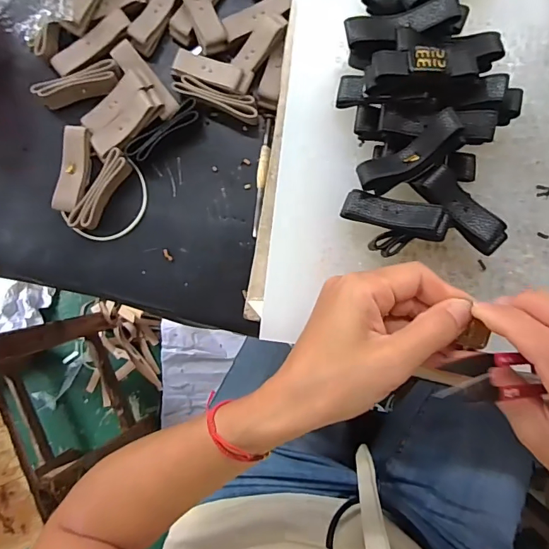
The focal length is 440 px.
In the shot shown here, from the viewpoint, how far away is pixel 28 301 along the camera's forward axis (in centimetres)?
101.9

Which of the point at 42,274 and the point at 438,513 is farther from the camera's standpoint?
the point at 438,513

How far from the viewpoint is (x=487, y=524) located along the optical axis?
42.7 cm

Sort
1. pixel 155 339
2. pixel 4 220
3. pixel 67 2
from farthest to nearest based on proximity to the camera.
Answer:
pixel 155 339, pixel 4 220, pixel 67 2

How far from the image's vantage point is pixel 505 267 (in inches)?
11.34

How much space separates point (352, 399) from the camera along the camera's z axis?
21.7cm

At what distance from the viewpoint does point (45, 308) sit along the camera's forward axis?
1049mm

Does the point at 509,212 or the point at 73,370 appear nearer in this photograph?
the point at 509,212

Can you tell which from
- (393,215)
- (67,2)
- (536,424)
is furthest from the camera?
(67,2)

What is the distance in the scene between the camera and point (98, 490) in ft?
0.923

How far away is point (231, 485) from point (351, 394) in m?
0.264

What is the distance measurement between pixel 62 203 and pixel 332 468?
34.0cm

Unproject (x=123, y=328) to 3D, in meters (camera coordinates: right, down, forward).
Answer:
(-0.354, 0.126, 1.026)

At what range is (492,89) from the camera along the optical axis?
25.6cm

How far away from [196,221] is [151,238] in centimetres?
3.8

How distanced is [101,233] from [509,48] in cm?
32.0

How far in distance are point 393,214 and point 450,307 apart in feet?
0.225

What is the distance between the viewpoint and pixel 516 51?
29.1 centimetres

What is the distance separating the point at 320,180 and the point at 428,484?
1.084 feet

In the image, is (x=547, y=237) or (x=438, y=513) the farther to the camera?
(x=438, y=513)

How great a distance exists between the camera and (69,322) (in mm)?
893

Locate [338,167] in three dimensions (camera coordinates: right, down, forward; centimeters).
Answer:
(4.3, -7.2, 29.7)

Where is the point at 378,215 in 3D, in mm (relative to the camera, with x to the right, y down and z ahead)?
(64, -37, 272)
